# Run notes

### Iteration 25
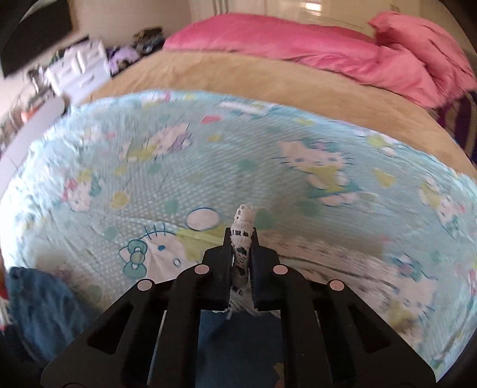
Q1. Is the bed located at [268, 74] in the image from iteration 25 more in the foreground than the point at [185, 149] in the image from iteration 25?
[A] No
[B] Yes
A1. [A] No

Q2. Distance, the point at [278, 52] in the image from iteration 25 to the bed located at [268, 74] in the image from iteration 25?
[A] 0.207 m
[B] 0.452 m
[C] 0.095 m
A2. [A] 0.207 m


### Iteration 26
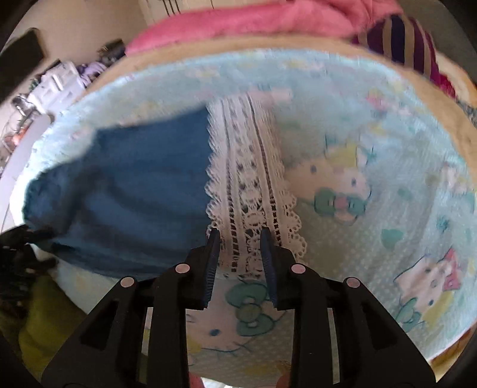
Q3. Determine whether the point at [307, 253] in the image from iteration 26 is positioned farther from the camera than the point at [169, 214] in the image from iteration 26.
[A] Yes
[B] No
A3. [B] No

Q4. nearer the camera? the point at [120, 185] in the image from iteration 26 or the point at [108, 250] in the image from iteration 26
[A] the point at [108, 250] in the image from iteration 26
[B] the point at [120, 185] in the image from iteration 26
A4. [A] the point at [108, 250] in the image from iteration 26


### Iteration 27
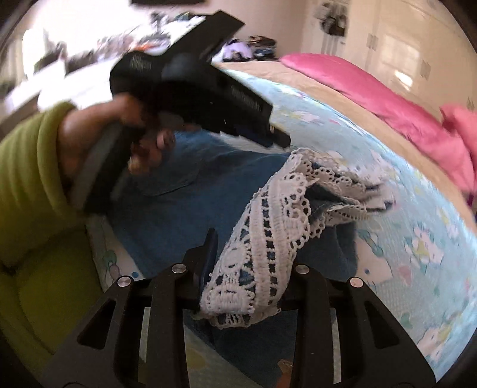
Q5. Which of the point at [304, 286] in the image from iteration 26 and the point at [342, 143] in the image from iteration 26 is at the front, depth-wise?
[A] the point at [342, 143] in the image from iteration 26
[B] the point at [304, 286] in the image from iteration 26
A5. [B] the point at [304, 286] in the image from iteration 26


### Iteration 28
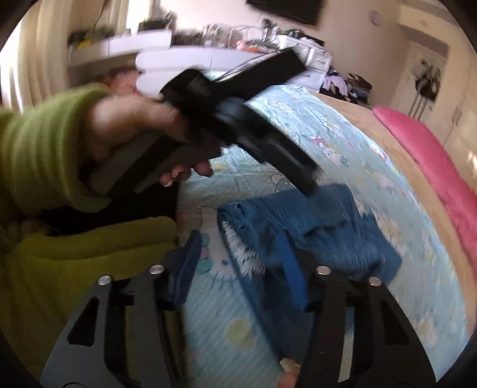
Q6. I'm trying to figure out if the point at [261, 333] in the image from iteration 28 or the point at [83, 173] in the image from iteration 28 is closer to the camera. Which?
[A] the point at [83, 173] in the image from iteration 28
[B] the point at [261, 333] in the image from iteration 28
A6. [A] the point at [83, 173] in the image from iteration 28

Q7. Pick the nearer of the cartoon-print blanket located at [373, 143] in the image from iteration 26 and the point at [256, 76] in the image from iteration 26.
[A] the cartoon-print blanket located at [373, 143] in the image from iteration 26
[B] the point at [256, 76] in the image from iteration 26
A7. [A] the cartoon-print blanket located at [373, 143] in the image from iteration 26

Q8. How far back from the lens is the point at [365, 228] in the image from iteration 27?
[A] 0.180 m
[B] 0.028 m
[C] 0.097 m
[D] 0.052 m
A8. [A] 0.180 m

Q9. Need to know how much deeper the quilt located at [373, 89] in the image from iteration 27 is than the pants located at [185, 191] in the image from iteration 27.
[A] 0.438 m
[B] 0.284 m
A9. [A] 0.438 m

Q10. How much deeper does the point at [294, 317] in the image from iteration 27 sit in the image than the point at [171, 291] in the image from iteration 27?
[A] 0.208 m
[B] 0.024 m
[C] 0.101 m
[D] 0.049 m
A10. [D] 0.049 m

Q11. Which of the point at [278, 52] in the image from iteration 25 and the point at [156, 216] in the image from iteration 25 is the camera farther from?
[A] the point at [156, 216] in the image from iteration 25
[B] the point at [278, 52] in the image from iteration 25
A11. [B] the point at [278, 52] in the image from iteration 25

